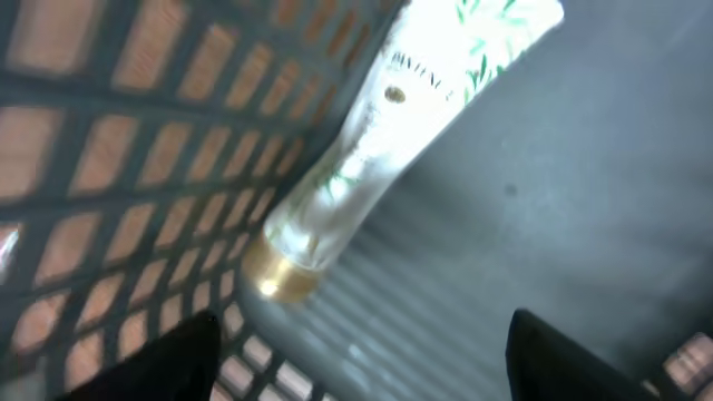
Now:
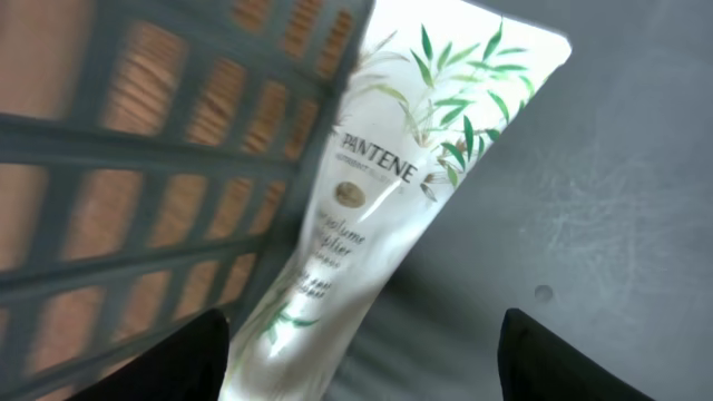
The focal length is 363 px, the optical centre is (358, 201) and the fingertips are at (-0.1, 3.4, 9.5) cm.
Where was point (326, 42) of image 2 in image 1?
out of view
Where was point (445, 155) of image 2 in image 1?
[465, 78]
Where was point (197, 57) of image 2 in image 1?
out of view
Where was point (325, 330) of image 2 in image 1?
[361, 193]
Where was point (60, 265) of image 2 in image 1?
[175, 98]
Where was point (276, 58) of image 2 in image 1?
out of view
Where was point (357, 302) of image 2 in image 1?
[386, 176]
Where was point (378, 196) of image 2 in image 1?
[415, 99]
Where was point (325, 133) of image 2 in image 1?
[377, 49]
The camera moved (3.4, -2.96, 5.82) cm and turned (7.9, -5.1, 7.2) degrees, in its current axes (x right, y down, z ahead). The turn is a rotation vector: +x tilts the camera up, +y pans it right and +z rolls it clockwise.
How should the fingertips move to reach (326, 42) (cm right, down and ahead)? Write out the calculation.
In image 1: out of view, so can't triangulate
Estimated depth ≈ 13.8 cm
Right of the camera = (x - centre x) × depth / focal length = (326 - 358) × 13.8 / 363 = -1.2 cm
Down from the camera = (y - centre y) × depth / focal length = (42 - 201) × 13.8 / 363 = -6.0 cm
From the fingertips = (right, down, depth) - fingertips = (-1.2, -6.0, 13.8) - (-0.1, 3.4, 9.5) = (-1.1, -9.4, 4.3) cm
Between the fingers? no
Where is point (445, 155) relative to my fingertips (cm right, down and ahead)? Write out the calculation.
In image 1: (465, 78)
Lens distortion: small
Without the rotation = (465, 78) rotated by (-7.9, 5.1, -7.2) degrees = (483, 115)
Disparity in y = 115 - 155 = -40 px
Pixels from centre = 115 - 201 = -86 px
Depth = (focal length × move down - pixels from centre × move ahead) / disparity = (363 × (-2.96) - (-86) × 5.82) / (-40) = (-1074.48 - (-500.52)) / (-40) = -573.96 / (-40) = 14.3 cm
Right of the camera = (x - centre x) × depth / focal length = (445 - 358) × 14.3 / 363 = 3.4 cm
Down from the camera = (y - centre y) × depth / focal length = (155 - 201) × 14.3 / 363 = -1.8 cm
From the fingertips = (right, down, depth) - fingertips = (3.4, -1.8, 14.3) - (-0.1, 3.4, 9.5) = (3.5, -5.2, 4.8) cm
Between the fingers? no
